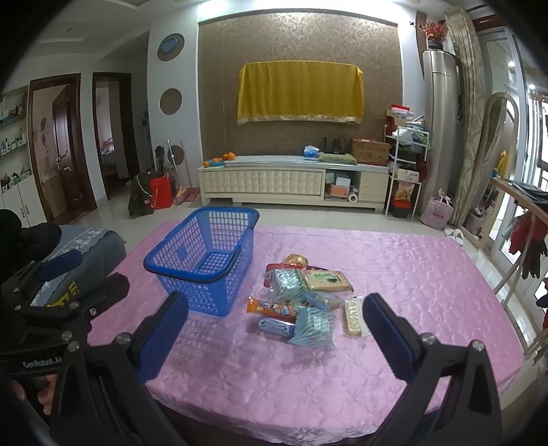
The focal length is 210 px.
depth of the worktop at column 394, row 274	46.1 centimeters
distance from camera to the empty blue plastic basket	53.0 centimeters
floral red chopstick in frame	No
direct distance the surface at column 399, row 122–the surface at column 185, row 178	223.5 centimeters
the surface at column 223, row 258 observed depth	53.7 centimeters
